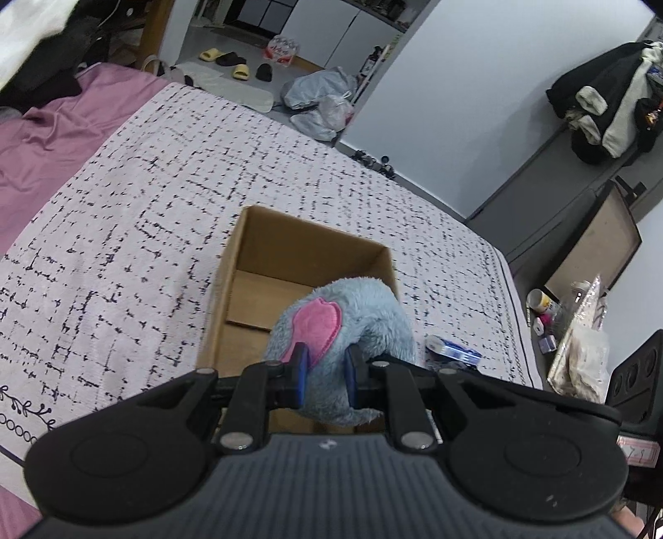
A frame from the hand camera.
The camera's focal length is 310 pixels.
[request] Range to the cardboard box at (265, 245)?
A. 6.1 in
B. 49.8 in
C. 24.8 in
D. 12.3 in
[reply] D
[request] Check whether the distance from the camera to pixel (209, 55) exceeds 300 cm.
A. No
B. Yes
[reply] A
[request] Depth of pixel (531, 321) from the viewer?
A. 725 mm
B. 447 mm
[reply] A
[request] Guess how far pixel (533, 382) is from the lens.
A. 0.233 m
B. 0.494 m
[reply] B
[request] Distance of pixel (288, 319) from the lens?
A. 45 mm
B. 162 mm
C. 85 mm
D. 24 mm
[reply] B
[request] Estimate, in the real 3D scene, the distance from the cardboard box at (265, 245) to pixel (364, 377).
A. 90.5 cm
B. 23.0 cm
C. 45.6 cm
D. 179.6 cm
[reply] B
